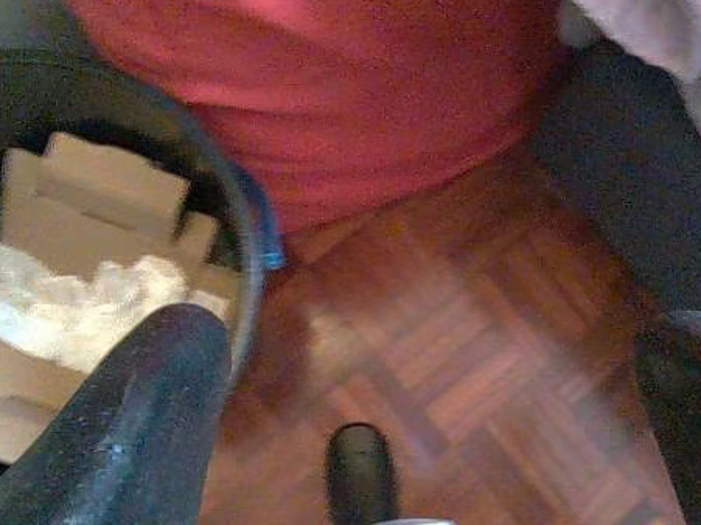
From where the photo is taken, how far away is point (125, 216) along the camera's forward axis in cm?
50.4

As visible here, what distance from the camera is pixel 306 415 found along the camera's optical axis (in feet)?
2.109

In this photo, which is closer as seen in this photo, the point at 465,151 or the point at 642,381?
the point at 642,381

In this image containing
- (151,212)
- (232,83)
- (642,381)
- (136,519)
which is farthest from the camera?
(151,212)

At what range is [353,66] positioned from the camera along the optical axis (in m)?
0.435

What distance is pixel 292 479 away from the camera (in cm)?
62.7

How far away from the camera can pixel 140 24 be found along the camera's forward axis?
380 mm

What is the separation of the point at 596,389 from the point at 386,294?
0.820 ft

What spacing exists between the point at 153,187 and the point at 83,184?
5.5 cm

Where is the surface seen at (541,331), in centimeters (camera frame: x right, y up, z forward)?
(20.8, -7.6, 67.0)

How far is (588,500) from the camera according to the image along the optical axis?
2.061 ft

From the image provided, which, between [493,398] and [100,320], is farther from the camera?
[493,398]

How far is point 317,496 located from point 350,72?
1.354 ft

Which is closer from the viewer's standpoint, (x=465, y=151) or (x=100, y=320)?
(x=100, y=320)

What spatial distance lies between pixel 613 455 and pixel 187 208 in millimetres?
496

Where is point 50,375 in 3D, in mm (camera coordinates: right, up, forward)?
(-235, -89, 498)

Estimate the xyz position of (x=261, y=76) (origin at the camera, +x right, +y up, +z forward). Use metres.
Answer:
(-0.057, 0.119, 0.415)

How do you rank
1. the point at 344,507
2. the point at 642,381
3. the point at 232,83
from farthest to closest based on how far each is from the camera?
1. the point at 344,507
2. the point at 232,83
3. the point at 642,381

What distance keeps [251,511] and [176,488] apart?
1.951 ft

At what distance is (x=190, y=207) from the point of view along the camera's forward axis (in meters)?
0.509

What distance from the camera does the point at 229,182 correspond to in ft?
1.514

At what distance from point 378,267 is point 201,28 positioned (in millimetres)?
358

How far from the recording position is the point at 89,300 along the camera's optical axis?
522 mm
